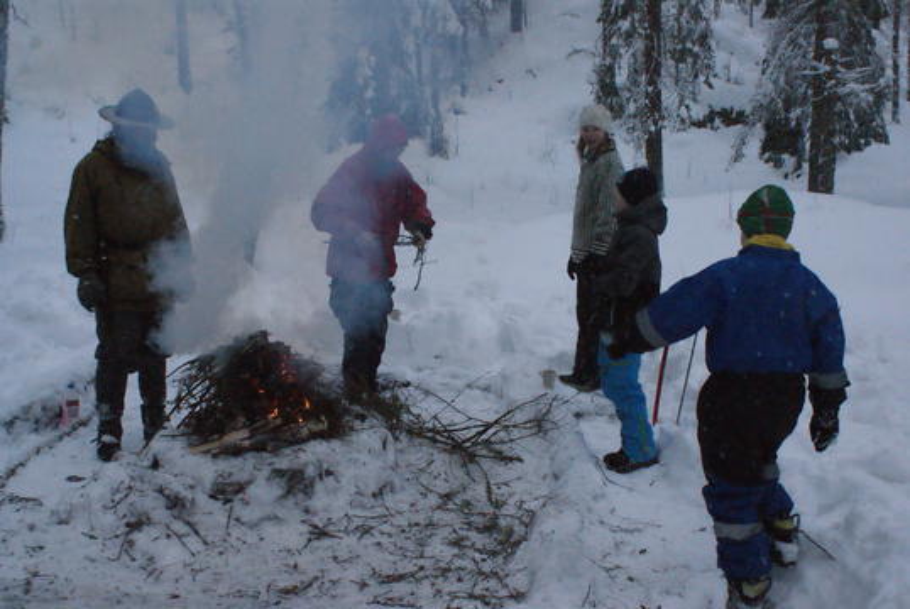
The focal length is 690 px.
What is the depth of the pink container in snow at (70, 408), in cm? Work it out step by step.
Endpoints: (69, 388), (69, 426)
Actual span ≈ 27.5 cm
Span in pixels = 426 - 388 = 38 px
Depth = focal length · actual span / span in pixels = 690 · 27.5 / 38 = 499.3 cm
